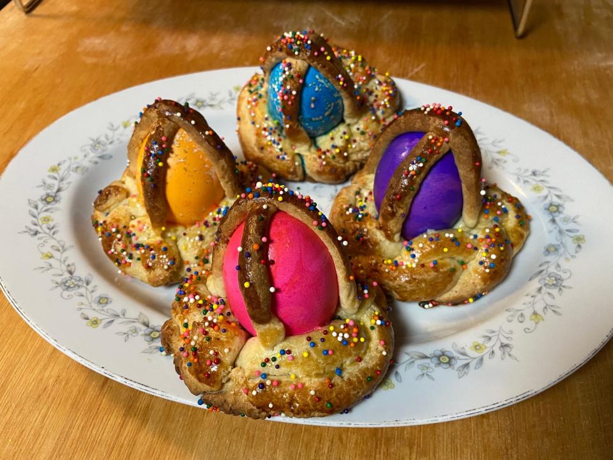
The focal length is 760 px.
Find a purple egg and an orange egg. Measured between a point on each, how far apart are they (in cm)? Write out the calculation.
Purple egg: at (430, 191), depth ≈ 35.1 cm
Orange egg: at (188, 181), depth ≈ 36.9 cm
Difference in the image plane ≈ 11.5 cm
Depth difference = 36.9 − 35.1 = 1.8 cm
Total distance = √(difference in the image plane² + depth difference²) = √(11.5² + 1.8²) = 11.6 cm
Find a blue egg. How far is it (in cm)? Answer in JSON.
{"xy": [311, 101], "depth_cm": 40.4}
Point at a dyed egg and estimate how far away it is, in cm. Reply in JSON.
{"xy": [288, 276], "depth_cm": 30.3}
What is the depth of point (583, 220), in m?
0.388
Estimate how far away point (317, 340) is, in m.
0.315
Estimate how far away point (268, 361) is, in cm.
31.3
